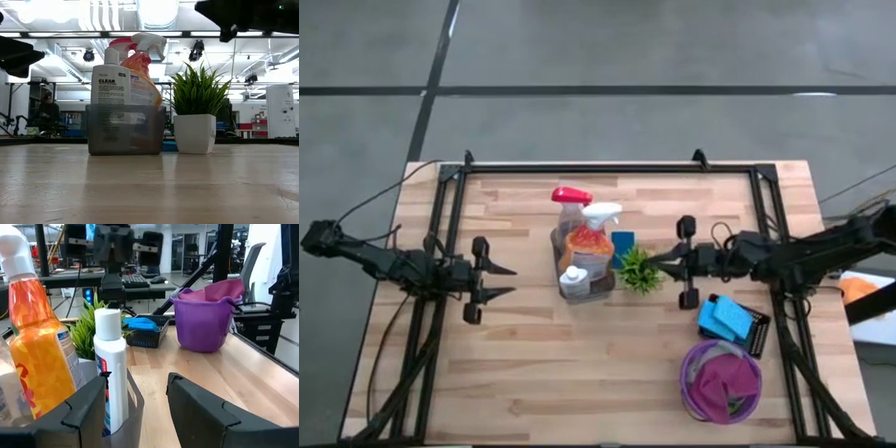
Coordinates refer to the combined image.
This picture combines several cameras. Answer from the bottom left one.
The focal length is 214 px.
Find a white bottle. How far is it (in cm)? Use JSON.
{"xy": [110, 366], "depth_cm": 21.0}
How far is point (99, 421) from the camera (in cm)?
8.5
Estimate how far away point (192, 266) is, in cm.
430.5
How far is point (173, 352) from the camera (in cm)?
54.0
